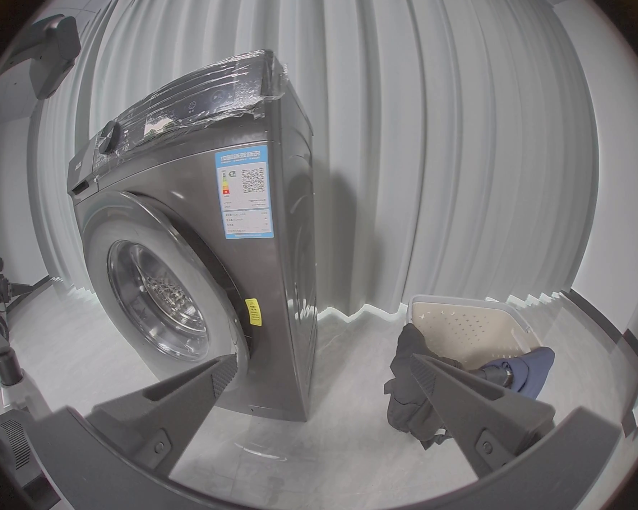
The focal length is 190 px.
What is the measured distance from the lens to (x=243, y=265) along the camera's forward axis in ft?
0.810

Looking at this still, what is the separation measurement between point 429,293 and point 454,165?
612 millimetres

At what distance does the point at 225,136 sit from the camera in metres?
0.182

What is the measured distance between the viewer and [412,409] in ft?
1.013

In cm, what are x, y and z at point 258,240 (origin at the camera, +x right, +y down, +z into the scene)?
(-7.6, -1.9, 23.0)

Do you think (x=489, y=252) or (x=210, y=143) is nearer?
(x=210, y=143)

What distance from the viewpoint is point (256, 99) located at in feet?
0.516

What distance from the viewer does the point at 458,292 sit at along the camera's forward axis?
2.845ft

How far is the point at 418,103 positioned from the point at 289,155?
2.206 feet

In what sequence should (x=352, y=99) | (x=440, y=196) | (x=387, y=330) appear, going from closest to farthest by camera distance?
(x=352, y=99)
(x=440, y=196)
(x=387, y=330)

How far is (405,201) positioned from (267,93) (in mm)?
695

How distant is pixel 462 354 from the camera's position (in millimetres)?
528

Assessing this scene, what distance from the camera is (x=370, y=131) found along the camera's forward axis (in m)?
0.642

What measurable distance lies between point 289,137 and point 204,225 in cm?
16.9

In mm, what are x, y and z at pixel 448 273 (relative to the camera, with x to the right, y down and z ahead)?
(689, 95, 872)

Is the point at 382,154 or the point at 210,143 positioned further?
the point at 382,154

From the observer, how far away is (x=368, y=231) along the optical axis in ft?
2.673

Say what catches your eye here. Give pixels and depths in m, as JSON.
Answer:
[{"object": "basket", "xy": [469, 328], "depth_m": 0.491}, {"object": "machine", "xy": [198, 231], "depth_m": 0.233}, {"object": "black clothes", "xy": [409, 390], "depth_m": 0.301}]
